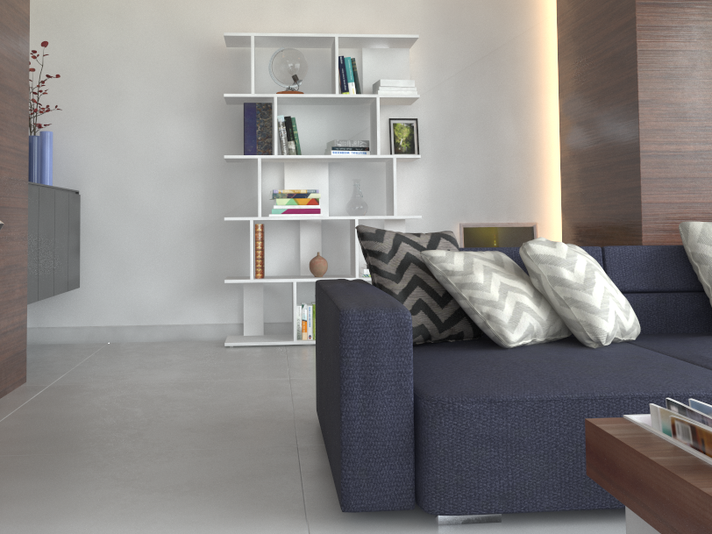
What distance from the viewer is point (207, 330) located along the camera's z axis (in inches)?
187

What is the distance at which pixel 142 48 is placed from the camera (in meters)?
4.62

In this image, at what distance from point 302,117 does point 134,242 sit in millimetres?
1280

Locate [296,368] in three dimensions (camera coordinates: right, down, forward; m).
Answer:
(-0.29, 0.49, 3.82)

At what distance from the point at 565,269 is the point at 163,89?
121 inches

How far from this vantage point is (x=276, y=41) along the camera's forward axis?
4537mm

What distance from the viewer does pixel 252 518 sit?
1.90 meters

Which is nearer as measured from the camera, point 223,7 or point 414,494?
point 414,494

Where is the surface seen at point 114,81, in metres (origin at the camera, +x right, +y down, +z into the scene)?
(-1.48, -1.13, 4.62)

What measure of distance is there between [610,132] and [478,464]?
2.77 m

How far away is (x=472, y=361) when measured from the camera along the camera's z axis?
2123mm

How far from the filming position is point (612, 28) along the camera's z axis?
4010mm

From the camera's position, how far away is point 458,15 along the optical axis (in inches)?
190

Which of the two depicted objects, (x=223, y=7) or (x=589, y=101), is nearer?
(x=589, y=101)

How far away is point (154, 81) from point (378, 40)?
139 centimetres

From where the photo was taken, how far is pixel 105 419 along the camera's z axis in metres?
2.85

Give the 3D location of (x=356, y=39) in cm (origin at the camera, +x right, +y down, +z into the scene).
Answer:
(0, -135, 450)

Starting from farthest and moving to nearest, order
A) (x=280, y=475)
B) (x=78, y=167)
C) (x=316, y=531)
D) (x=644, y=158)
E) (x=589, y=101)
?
(x=78, y=167)
(x=589, y=101)
(x=644, y=158)
(x=280, y=475)
(x=316, y=531)

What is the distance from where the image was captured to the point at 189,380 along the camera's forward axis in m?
3.53

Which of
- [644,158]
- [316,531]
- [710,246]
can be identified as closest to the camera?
[316,531]

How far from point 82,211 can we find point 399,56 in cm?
217

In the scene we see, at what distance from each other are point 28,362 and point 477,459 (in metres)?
2.96

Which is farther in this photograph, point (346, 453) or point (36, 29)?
point (36, 29)
